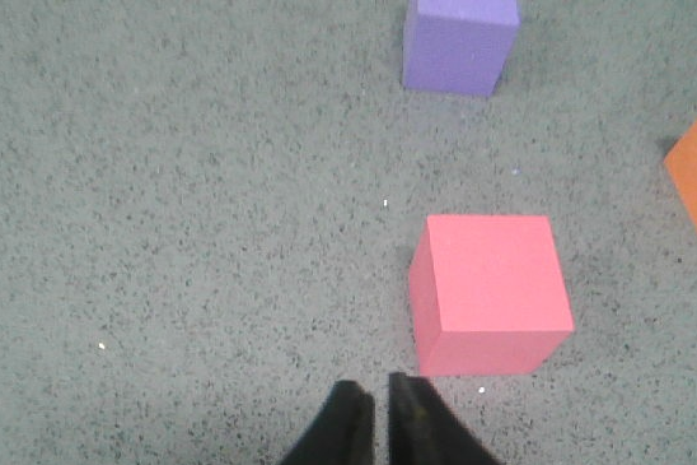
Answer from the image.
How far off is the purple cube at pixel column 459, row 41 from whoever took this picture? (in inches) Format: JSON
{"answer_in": 15.0}
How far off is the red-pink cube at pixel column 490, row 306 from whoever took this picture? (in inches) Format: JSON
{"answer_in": 10.9}
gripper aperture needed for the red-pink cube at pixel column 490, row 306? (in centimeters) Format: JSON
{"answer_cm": 7.8}
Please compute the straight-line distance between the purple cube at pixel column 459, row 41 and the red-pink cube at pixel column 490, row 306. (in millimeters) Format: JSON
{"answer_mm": 187}
